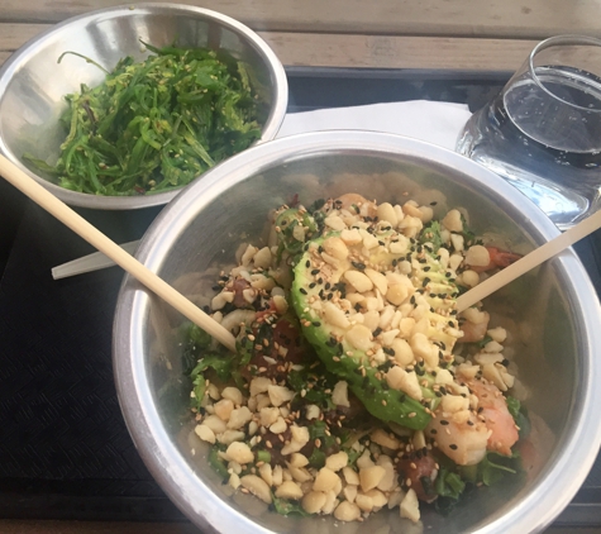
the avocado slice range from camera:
333mm.
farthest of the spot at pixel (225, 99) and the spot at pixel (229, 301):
The spot at pixel (225, 99).
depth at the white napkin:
457mm.
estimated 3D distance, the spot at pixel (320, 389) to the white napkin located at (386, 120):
184mm.
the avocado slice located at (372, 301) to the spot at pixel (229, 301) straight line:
69mm.
